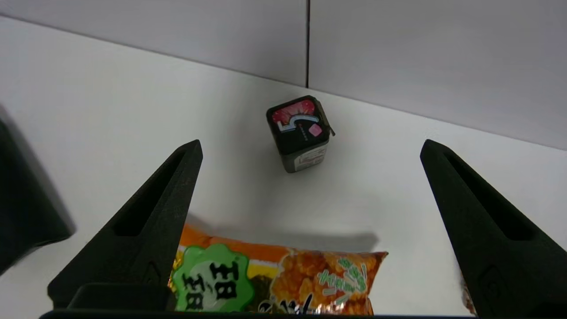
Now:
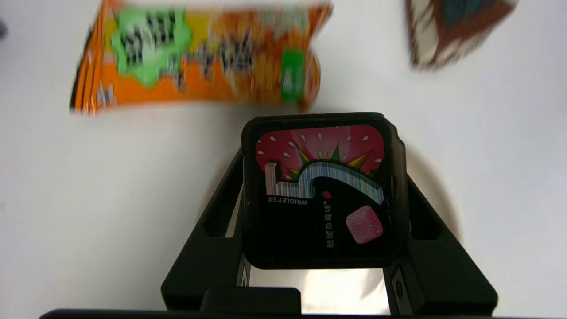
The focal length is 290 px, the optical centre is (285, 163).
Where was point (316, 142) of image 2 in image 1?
moved
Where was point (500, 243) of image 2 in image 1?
out of view
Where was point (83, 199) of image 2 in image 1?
out of view
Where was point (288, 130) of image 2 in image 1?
moved
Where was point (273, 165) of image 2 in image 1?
moved
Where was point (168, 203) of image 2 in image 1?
out of view
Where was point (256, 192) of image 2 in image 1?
moved
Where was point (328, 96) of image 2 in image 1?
out of view
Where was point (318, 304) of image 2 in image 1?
out of view
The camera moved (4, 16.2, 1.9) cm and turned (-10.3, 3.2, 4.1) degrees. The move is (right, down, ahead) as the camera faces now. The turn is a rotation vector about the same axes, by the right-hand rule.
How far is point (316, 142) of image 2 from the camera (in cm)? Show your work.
Same point in image 1: it moved, so can't triangulate
Depth ≈ 9.1 cm
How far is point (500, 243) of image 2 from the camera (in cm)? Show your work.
Same point in image 1: out of view, so can't triangulate
Depth ≈ 25.8 cm
